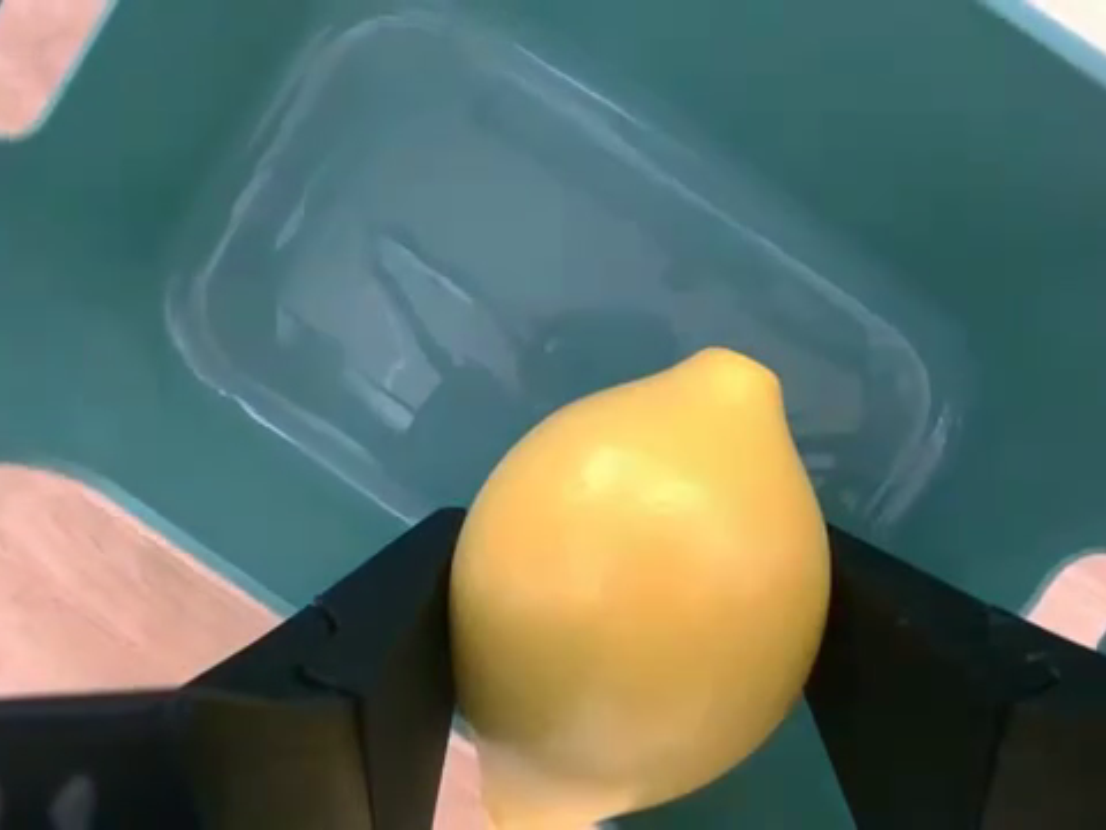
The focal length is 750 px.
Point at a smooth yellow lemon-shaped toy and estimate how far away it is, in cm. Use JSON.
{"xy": [641, 577], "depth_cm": 6.8}
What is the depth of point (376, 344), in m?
0.13
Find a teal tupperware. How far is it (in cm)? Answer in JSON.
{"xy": [360, 222], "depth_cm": 13.0}
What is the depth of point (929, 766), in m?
0.07
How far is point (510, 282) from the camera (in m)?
0.13
